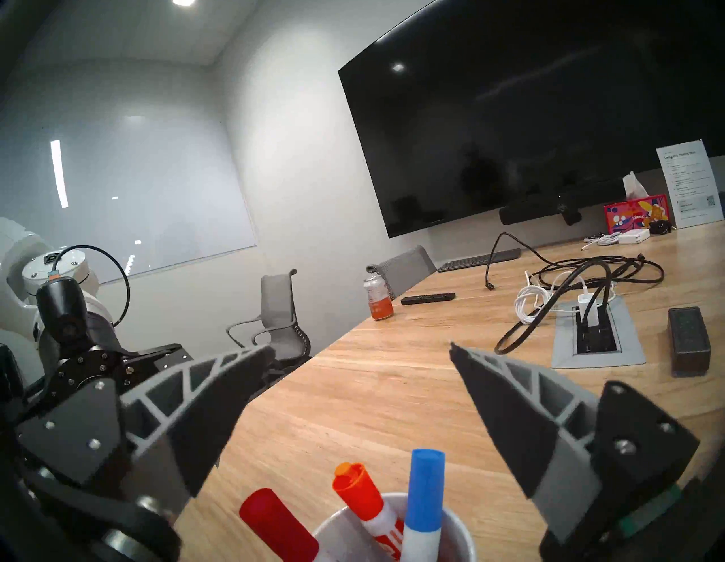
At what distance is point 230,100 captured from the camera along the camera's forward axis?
6.966 feet

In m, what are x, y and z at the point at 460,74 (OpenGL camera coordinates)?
(0.404, 0.798, -0.988)

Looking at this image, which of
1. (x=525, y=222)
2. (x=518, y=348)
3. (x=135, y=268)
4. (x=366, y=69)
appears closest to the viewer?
(x=518, y=348)

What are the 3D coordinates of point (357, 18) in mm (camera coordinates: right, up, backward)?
(-7, 1409, -1301)

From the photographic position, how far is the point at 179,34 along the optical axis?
1.731 m

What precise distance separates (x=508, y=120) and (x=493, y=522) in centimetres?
118.2

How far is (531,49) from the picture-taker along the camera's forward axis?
31.84 inches

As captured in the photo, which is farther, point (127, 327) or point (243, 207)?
point (243, 207)

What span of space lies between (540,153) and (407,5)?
3.284 feet

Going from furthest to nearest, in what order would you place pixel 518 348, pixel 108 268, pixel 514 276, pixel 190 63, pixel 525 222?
1. pixel 190 63
2. pixel 108 268
3. pixel 525 222
4. pixel 514 276
5. pixel 518 348

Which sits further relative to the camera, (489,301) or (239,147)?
(239,147)

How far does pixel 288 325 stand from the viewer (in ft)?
4.706

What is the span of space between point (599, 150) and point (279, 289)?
1.602m

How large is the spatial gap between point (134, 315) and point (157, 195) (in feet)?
2.841

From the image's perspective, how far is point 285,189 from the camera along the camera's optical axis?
1973mm

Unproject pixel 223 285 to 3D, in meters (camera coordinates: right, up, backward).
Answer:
(-1.054, -0.079, -2.094)

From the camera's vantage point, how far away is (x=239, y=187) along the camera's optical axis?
2295 millimetres

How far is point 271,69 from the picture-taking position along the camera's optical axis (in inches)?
69.44

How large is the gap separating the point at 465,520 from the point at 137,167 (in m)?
2.496

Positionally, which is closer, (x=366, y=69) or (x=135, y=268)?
(x=366, y=69)

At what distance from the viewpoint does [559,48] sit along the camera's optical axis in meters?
0.749

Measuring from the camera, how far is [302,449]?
1.078 feet

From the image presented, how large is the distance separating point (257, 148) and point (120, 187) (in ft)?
3.378
